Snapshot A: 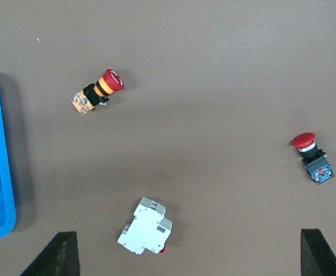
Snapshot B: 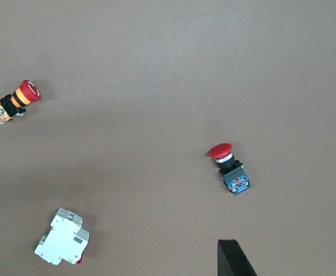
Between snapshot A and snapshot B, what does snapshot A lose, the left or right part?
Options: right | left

right

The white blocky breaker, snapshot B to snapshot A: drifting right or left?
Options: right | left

right

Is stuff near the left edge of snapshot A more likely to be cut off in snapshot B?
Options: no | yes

yes

